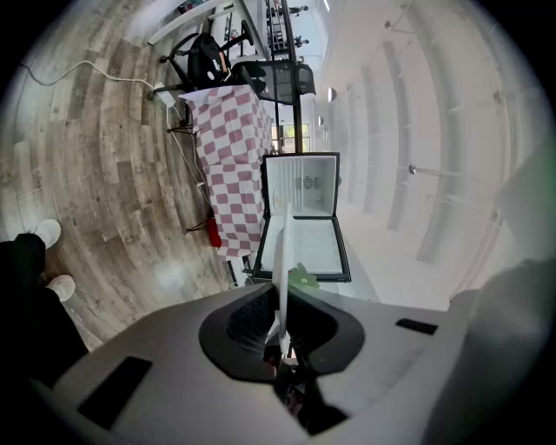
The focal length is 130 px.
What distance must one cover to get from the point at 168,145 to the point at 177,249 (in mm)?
846

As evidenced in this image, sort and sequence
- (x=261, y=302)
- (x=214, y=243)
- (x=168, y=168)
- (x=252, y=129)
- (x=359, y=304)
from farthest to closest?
(x=214, y=243) → (x=168, y=168) → (x=252, y=129) → (x=261, y=302) → (x=359, y=304)

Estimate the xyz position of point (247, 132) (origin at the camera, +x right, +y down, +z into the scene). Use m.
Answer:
(-0.161, -0.469, 0.610)

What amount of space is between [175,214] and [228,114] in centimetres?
84.4

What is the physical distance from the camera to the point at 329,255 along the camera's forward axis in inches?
24.06

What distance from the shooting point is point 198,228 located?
42.78 inches

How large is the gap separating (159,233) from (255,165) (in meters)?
0.840

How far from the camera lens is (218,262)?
4.977 feet

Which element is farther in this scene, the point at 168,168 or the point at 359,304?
the point at 168,168

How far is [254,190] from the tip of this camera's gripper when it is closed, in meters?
0.669

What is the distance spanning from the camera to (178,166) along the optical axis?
89.2cm

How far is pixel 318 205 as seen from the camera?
0.982m

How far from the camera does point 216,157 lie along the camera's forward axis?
0.681m

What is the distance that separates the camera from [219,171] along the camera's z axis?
0.701 meters

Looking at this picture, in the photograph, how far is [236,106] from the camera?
0.559m

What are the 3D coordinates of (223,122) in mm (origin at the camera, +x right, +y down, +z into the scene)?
(-300, -551, 600)

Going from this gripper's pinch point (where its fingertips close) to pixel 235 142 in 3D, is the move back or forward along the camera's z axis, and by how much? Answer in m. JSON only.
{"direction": "forward", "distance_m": 0.525}

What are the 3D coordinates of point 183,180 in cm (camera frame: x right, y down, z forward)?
(-81.2, -35.1, 96.9)

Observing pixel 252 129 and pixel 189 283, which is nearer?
pixel 252 129

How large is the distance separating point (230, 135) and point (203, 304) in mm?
794

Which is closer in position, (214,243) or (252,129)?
(252,129)

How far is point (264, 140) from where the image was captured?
33.31 inches

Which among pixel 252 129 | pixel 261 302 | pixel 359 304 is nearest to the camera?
pixel 359 304

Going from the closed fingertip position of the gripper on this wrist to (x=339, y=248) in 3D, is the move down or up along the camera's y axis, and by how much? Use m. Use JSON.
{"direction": "down", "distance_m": 0.088}

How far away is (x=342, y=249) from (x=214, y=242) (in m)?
1.279

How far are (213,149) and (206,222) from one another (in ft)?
2.718

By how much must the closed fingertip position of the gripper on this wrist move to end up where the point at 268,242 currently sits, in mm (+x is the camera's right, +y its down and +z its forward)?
(-59, 61, 583)
